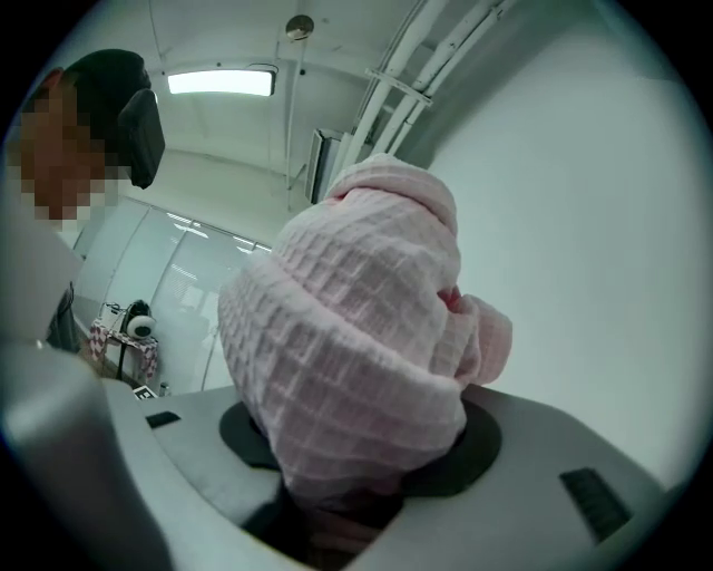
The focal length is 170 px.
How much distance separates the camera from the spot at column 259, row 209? approximately 215 cm
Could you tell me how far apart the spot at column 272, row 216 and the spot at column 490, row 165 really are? approximately 256 cm
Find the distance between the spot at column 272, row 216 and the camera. approximately 220 cm
